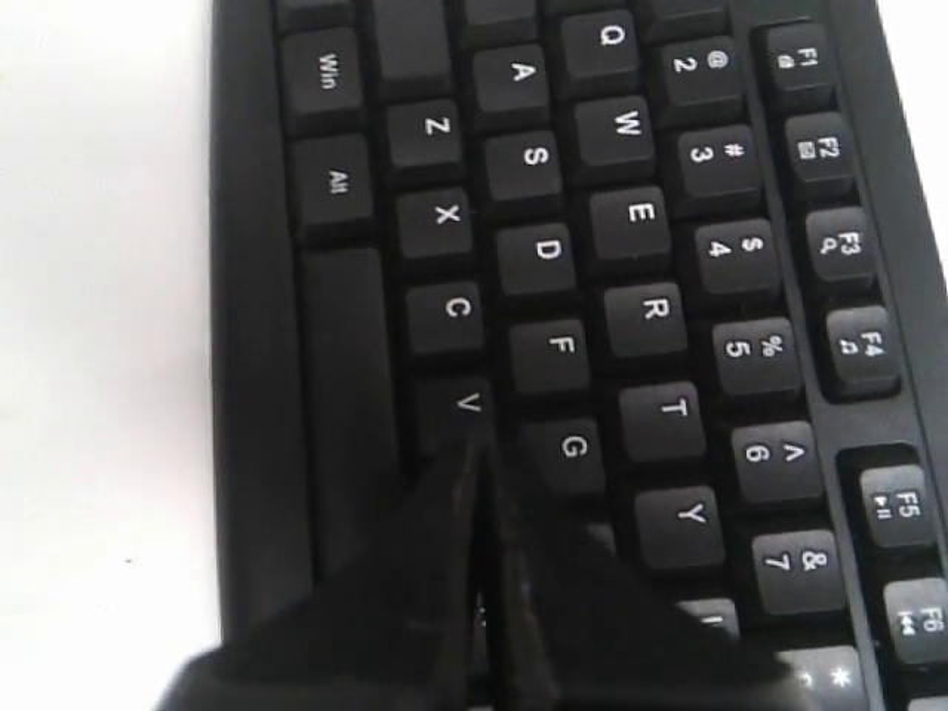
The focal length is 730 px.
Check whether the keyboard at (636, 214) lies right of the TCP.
yes

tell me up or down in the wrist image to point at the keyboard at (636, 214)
up

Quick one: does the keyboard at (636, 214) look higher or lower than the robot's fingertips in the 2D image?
higher

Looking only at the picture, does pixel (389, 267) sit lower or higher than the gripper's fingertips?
higher

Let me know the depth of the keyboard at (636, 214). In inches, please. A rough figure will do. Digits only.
6

